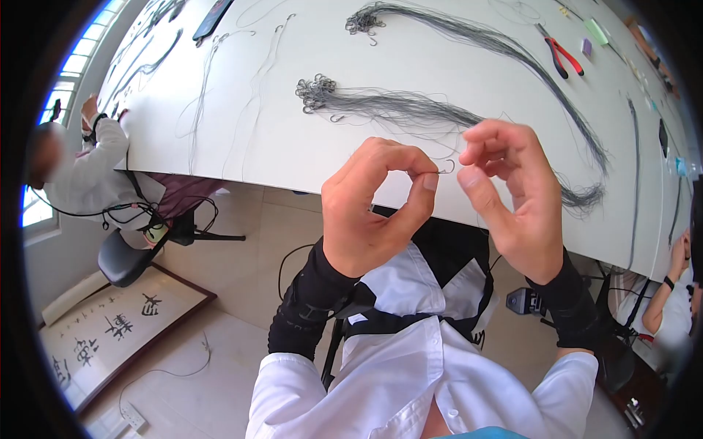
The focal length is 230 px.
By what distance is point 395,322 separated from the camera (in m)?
0.38

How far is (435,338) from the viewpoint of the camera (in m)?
0.31

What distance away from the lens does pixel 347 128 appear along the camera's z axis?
9.41 inches

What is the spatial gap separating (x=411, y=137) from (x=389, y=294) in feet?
0.97

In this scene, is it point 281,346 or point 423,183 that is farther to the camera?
point 281,346

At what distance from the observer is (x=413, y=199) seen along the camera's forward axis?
149 millimetres

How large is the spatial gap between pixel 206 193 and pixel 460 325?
0.91 meters

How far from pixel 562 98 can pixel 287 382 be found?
566 millimetres

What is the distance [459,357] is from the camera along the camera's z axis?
0.28 m

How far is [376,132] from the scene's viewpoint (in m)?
0.23

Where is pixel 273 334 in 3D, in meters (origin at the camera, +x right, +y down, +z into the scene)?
(-0.117, 0.167, 0.285)

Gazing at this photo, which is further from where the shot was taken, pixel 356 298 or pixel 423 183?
pixel 356 298

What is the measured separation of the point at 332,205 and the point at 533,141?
0.456ft

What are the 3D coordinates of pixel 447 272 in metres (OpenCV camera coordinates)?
(0.191, 0.106, 0.409)

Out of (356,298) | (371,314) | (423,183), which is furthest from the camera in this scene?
(371,314)

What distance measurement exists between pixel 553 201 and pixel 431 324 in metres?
0.28

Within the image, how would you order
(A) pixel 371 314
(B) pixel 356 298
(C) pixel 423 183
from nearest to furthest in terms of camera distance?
(C) pixel 423 183
(B) pixel 356 298
(A) pixel 371 314

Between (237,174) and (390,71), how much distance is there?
9.40 inches

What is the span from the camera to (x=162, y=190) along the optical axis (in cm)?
56.3

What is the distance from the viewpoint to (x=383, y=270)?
43.5 cm

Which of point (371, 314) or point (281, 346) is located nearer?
point (281, 346)

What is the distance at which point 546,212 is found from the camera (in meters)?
0.11

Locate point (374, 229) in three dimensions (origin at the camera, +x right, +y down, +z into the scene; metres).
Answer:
(0.017, 0.007, 0.161)
